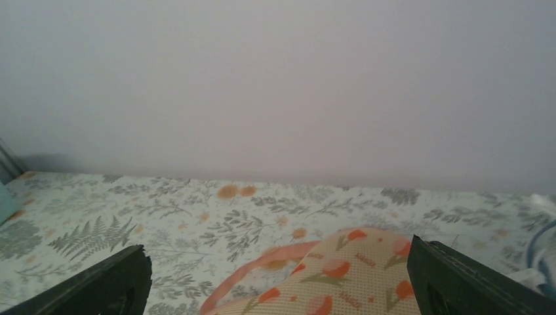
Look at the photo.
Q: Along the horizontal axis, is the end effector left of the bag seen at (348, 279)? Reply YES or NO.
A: YES
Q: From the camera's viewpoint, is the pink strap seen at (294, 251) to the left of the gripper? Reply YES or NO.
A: NO
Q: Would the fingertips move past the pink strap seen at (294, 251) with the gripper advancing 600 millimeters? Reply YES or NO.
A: YES
